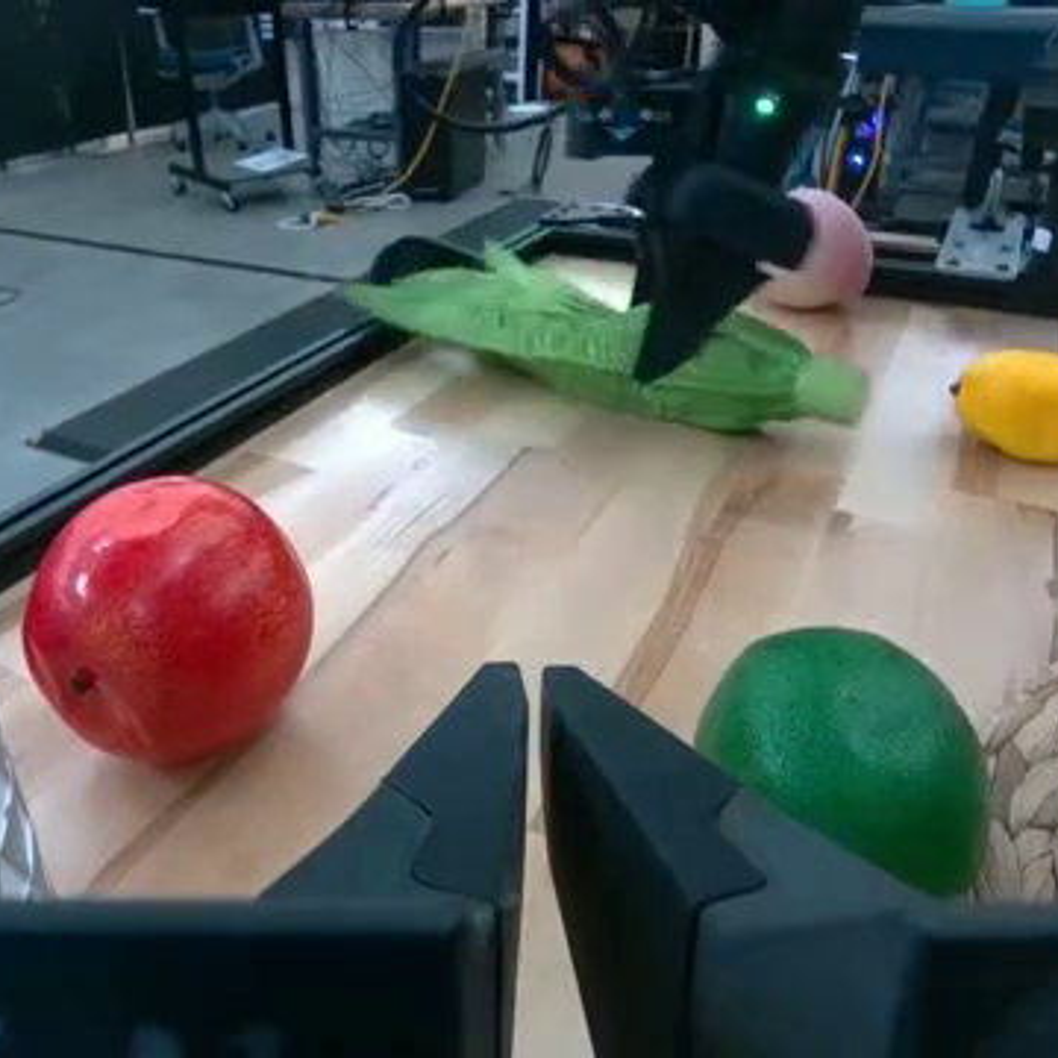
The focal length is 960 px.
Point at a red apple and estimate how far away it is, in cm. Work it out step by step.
Location: (168, 621)
Edges: (104, 752), (234, 492)
Apparent size = √((234 − 104)² + (752 − 492)²) = 291 px
Real size ≈ 8.2 cm
Distance from the camera = focal length × real size ÷ apparent size = 960 × 8.2 ÷ 291 = 27.1 cm
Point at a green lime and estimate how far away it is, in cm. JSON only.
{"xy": [847, 753], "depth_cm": 19.9}
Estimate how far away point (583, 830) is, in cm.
8.3
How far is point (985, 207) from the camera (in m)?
0.684
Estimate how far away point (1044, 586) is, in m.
0.364
